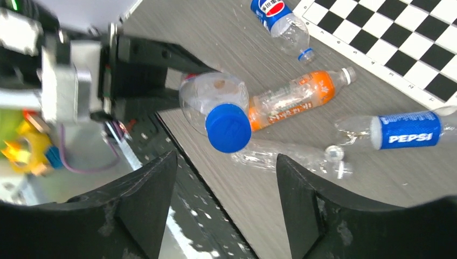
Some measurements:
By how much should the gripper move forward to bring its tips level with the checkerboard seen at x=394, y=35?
Approx. 31.4 cm.
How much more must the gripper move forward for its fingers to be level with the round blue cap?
1.8 cm.
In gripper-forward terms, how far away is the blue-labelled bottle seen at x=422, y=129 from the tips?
13.6 cm along the approach axis.
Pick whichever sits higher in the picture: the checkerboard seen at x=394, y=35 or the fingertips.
The checkerboard seen at x=394, y=35 is higher in the picture.
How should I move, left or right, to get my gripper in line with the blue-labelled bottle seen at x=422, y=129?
Pretty sure it's right.
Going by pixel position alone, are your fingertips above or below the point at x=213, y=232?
The fingertips appear above the point at x=213, y=232 in the picture.
